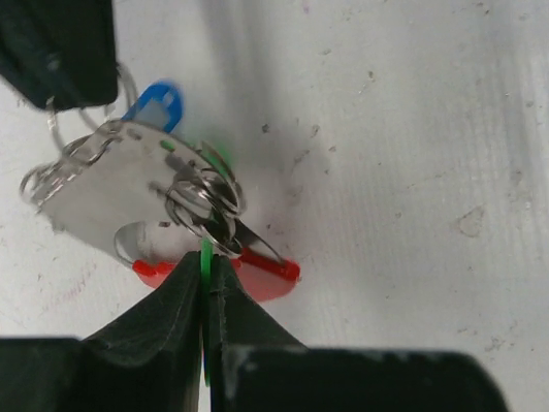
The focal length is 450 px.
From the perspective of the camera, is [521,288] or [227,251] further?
[521,288]

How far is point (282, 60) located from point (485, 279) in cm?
12.6

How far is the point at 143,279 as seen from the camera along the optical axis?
8.87 inches

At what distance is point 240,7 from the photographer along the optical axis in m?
0.200

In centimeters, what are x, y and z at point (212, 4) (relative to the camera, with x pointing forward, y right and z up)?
(20.2, -2.9, 9.2)

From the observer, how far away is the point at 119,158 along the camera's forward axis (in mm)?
137

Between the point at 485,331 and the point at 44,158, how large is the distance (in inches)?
9.15

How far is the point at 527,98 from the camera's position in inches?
7.15

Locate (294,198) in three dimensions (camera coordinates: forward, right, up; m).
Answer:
(0.207, 0.009, 0.003)

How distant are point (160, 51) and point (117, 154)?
0.313ft

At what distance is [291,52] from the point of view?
198 millimetres

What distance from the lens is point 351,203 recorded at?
0.662 feet

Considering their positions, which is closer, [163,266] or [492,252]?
[492,252]

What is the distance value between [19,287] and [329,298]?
0.183 metres

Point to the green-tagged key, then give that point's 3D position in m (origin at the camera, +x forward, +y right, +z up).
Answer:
[205, 258], at (0.136, -0.021, -0.016)

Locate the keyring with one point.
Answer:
(207, 201)

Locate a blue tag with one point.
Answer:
(156, 103)

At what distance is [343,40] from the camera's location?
0.193 metres

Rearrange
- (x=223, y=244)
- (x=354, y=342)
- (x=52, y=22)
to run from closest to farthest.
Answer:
(x=52, y=22) < (x=223, y=244) < (x=354, y=342)

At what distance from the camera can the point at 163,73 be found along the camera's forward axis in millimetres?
212
